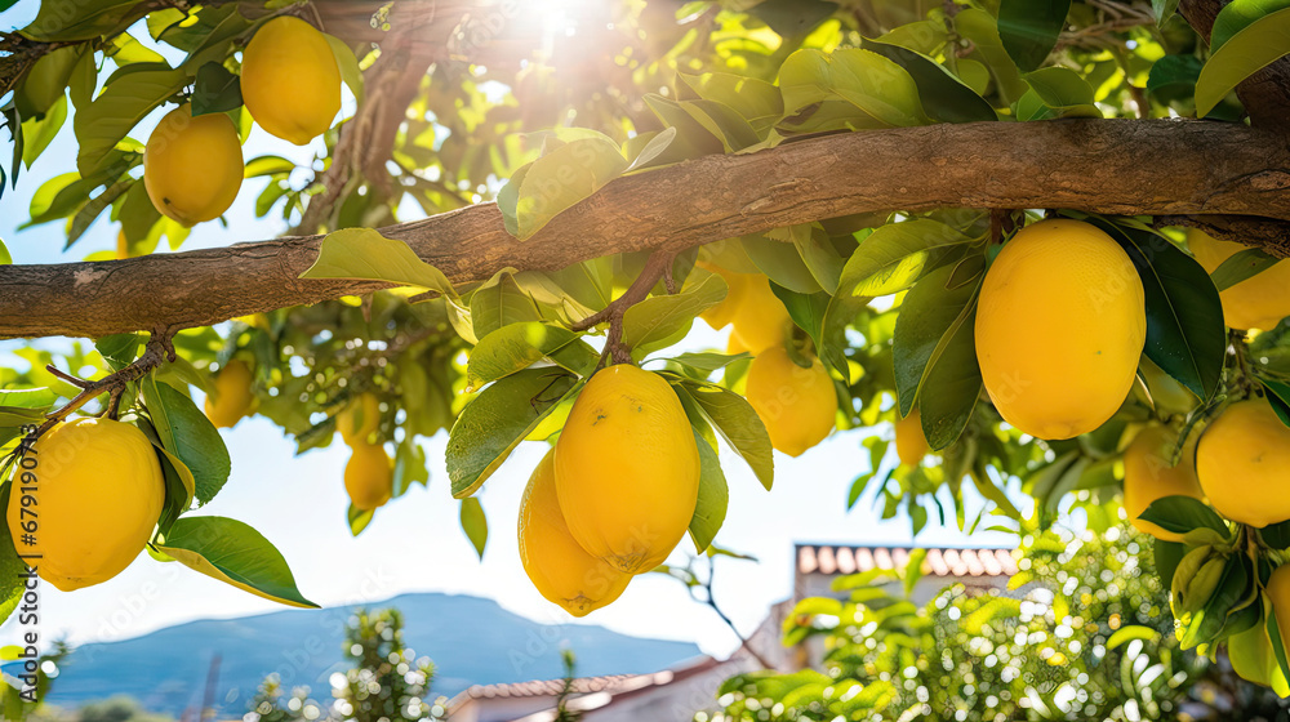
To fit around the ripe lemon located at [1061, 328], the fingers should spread 71 millimeters.
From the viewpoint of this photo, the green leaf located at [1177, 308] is 436 millimeters away.
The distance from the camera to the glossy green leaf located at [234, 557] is 407 millimeters.
